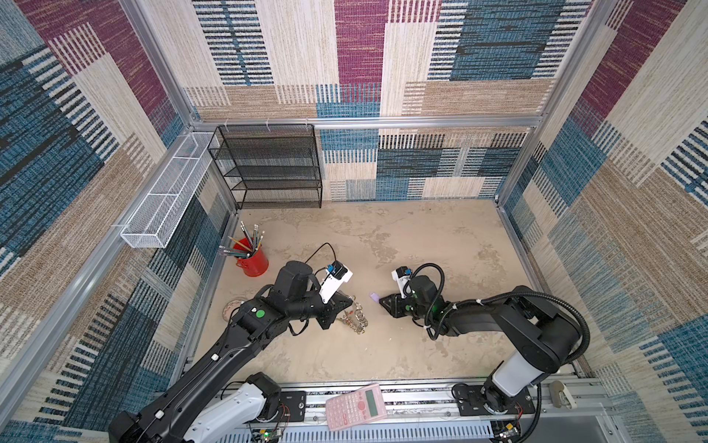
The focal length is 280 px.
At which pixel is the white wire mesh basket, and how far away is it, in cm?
(150, 224), 71.3 cm
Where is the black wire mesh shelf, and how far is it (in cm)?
(278, 166), 111.5 cm
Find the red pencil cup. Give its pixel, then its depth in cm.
(252, 258), 92.4 cm
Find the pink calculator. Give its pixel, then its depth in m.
(365, 405), 0.740 m
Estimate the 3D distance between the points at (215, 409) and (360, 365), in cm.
40.2
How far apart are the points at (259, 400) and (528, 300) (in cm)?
59.3
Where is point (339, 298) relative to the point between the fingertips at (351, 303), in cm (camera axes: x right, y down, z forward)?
-2.8, -2.8, -6.1
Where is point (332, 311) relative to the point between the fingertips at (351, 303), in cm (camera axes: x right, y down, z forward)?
-4.0, -0.9, -10.3
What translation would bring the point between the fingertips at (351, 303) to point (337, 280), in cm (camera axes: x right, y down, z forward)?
-2.9, -7.5, -9.0
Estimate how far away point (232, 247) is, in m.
0.952
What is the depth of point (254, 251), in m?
0.962
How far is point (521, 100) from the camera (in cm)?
92.6
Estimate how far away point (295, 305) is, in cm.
58.9
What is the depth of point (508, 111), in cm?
95.7
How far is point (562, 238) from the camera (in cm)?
91.2
